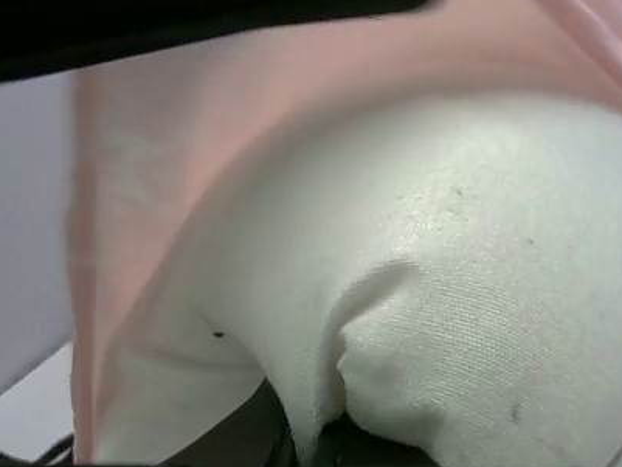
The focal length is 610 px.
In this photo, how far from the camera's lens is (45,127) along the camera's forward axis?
694 millimetres

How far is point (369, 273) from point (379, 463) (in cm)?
2.8

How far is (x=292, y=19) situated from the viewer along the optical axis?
0.315 feet

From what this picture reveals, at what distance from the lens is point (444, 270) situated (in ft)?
0.301

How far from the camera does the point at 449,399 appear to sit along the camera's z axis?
0.283 feet

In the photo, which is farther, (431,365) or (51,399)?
(51,399)

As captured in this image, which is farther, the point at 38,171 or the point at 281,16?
the point at 38,171

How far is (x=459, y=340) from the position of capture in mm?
89

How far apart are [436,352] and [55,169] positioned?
70.2cm

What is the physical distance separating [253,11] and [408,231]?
0.133 ft

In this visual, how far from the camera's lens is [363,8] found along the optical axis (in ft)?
0.315

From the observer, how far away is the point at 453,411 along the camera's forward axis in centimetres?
8.6

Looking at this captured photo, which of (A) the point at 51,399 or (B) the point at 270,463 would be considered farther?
(A) the point at 51,399

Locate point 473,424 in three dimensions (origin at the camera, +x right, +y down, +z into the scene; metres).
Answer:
(0.024, 0.028, 0.086)

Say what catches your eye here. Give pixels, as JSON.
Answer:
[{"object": "pillow", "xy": [515, 272]}]

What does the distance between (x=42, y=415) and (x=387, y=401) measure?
0.716 meters

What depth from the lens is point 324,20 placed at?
9.7 cm

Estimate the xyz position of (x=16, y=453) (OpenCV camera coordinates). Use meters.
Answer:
(-0.327, 0.244, 0.665)
